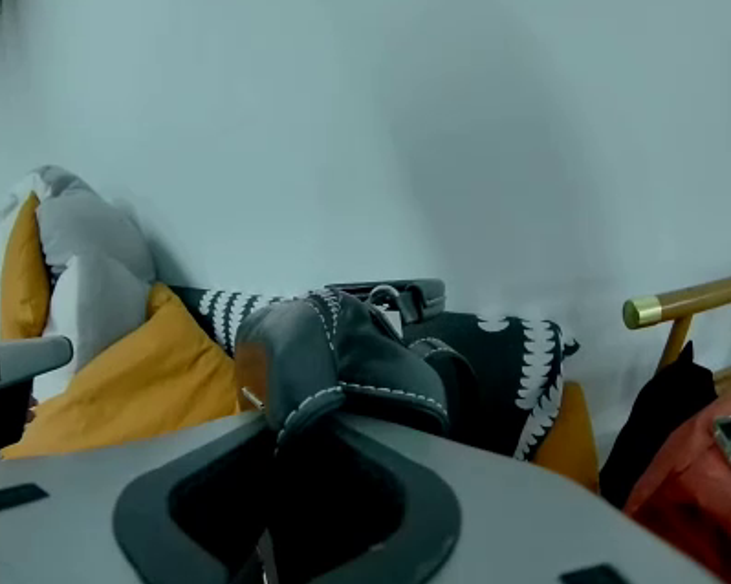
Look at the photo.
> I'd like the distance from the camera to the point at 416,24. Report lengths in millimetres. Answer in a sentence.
The point at 416,24 lies at roughly 265 millimetres from the camera.
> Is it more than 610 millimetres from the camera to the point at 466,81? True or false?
false
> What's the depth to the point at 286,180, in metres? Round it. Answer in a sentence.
The depth of the point at 286,180 is 0.43 metres.
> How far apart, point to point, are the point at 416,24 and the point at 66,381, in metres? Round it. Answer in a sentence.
The point at 66,381 lies at a distance from the point at 416,24 of about 0.87 metres.
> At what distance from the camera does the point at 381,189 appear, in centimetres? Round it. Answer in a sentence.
From where the picture was taken, the point at 381,189 is about 40 centimetres away.
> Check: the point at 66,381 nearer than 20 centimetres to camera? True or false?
false
